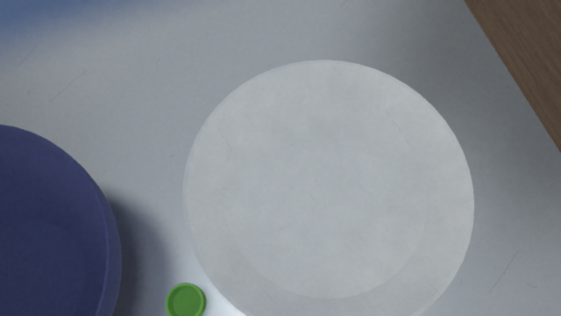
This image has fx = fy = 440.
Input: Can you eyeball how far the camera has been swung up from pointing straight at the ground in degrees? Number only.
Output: 19
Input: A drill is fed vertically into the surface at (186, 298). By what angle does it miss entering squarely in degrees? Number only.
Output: 0
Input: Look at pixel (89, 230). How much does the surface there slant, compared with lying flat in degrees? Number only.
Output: 40
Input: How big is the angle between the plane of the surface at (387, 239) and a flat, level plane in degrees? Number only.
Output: 0
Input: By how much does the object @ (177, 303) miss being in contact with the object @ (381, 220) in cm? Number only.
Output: 1.5
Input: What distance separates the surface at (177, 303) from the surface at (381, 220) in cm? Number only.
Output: 20.5
